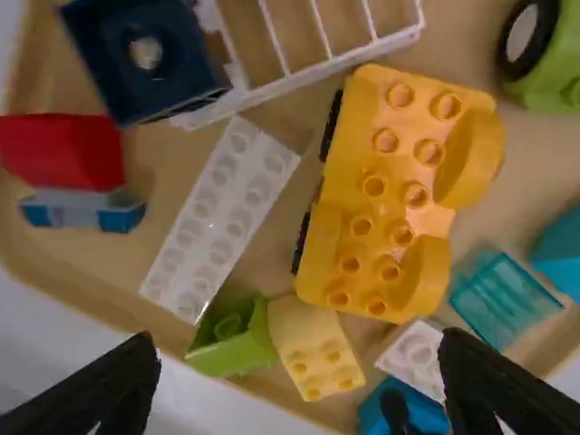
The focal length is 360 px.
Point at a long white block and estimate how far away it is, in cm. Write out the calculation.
Position in the image: (220, 217)
Opposite edges: (186, 202), (248, 241)
Size in pixels = sqrt((248 - 186)**2 + (241 - 202)**2) = 73 px
Real size ~ 3.2 cm
Depth = focal length * real size / size in pixels = 360 * 3.2 / 73 = 15.8 cm
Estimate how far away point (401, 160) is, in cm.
12.4
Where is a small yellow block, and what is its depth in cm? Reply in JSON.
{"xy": [316, 349], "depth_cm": 16.2}
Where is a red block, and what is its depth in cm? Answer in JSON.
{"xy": [63, 149], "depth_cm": 12.9}
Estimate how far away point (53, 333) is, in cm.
19.9
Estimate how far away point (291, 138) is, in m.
0.149
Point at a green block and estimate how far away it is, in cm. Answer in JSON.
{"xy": [240, 340], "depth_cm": 15.3}
